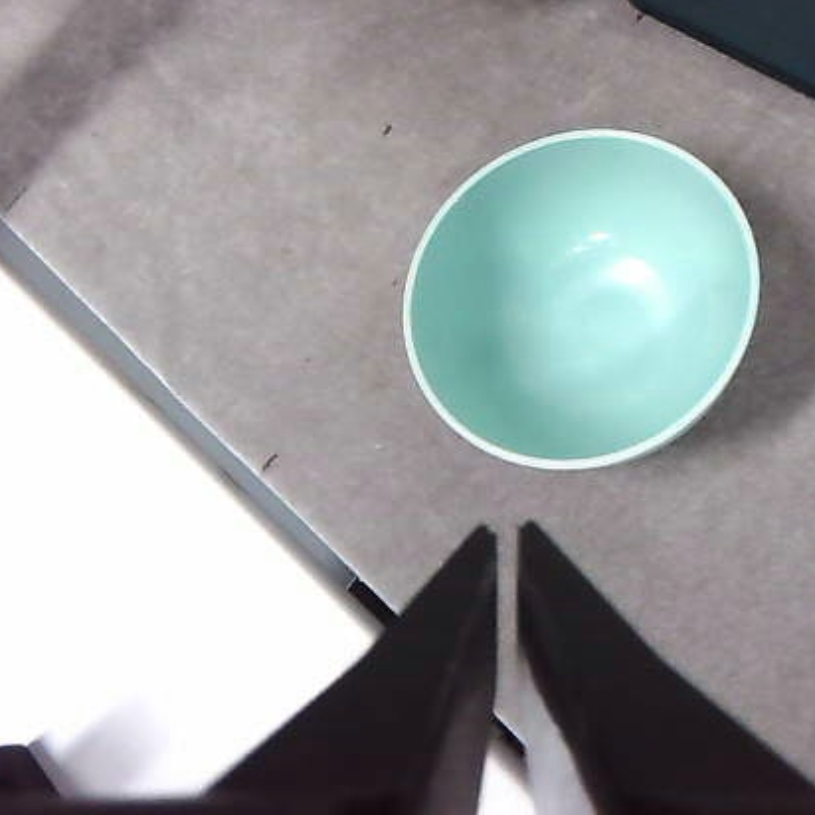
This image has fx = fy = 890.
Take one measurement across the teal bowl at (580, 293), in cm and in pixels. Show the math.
Actual size ≈ 11.3 cm
Opposite edges: (404, 299), (756, 299)
Size in the image = 756 − 404 = 352 px
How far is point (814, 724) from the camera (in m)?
0.281
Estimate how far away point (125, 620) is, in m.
0.370
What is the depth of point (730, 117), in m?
0.359
